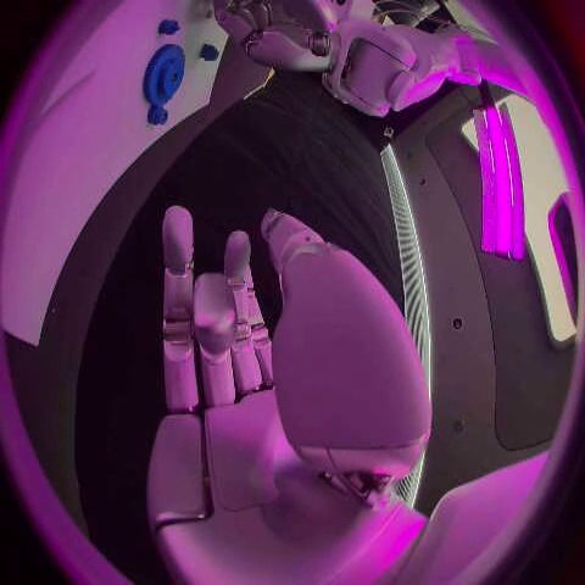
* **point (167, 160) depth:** 21.3 cm.
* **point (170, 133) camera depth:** 17.3 cm.
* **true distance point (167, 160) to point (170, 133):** 5.1 cm.
